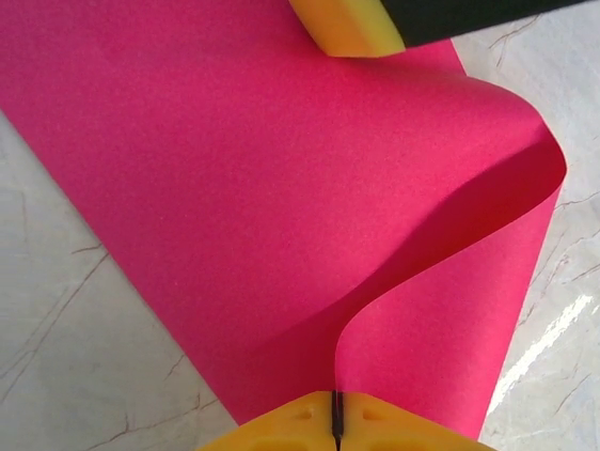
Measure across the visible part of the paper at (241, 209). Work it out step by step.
Real size ≈ 12.0 cm
Opposite edges: (71, 199), (546, 228)
Size in the image = √((546 - 71)² + (228 - 199)²) = 476 px
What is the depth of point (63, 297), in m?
0.081
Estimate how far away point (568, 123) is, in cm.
12.2
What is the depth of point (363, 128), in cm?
9.7
